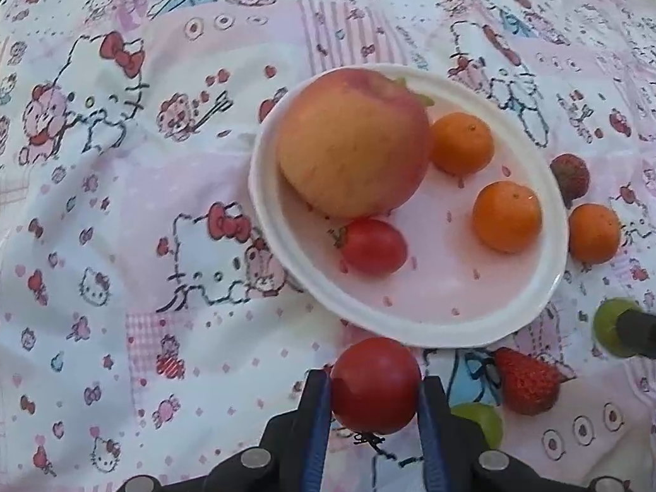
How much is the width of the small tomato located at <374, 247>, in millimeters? Approximately 35 mm
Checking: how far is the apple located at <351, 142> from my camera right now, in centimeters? Approximately 16.2 cm
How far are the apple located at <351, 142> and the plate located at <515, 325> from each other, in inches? Approximately 4.9 in
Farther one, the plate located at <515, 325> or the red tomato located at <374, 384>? The plate
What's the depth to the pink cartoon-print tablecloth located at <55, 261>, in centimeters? Approximately 14.0 cm
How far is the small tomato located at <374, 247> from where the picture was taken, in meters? Approximately 0.198 m
